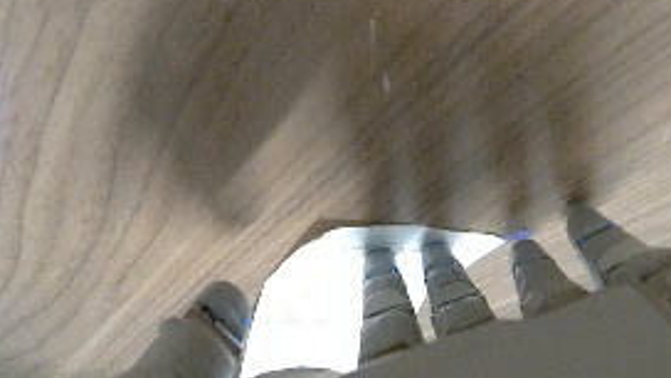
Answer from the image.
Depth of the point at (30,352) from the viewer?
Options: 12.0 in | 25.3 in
12.0 in
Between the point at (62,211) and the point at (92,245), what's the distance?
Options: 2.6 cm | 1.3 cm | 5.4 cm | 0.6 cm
2.6 cm
